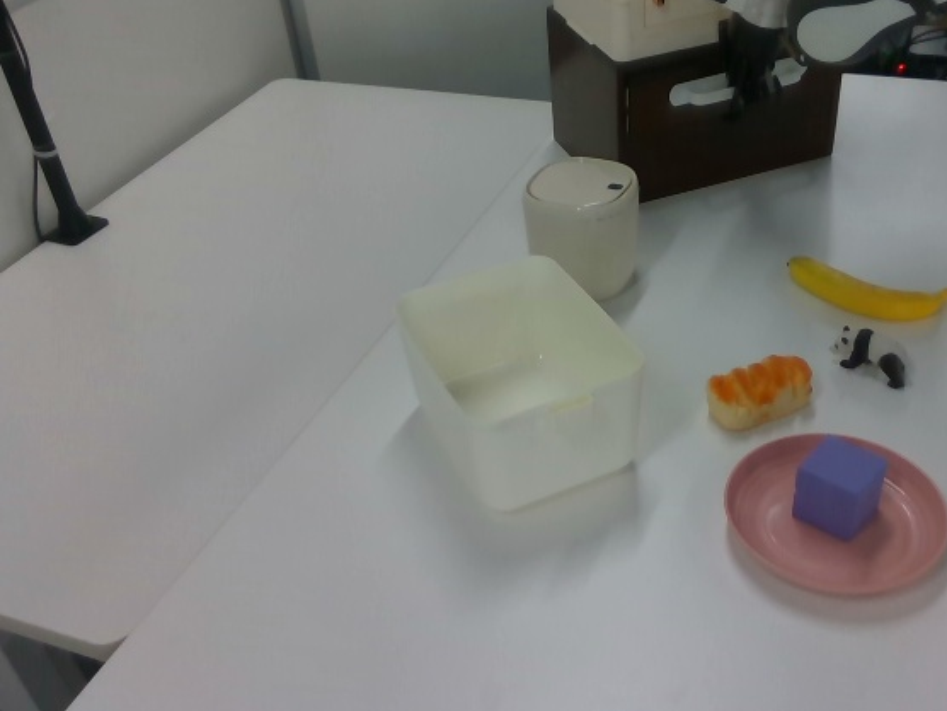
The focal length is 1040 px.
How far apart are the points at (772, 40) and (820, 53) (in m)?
0.163
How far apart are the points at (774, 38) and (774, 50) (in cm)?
2.2
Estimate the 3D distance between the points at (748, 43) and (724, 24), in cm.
9.3
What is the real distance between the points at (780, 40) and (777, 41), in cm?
0.6
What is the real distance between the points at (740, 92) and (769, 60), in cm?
9.3
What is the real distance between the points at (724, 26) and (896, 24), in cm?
33.1
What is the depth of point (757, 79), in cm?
134.5
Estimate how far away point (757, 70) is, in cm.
129.9
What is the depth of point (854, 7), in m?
1.045
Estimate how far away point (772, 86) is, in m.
1.295
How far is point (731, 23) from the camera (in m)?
1.268
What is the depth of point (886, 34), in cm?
105.9
